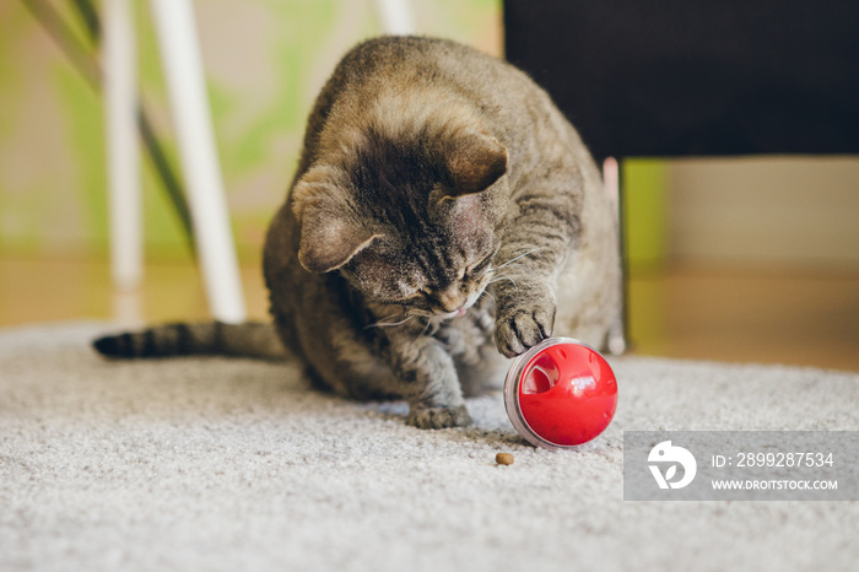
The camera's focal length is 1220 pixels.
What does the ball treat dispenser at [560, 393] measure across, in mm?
73 mm.
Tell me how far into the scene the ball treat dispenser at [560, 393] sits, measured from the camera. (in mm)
774 mm.
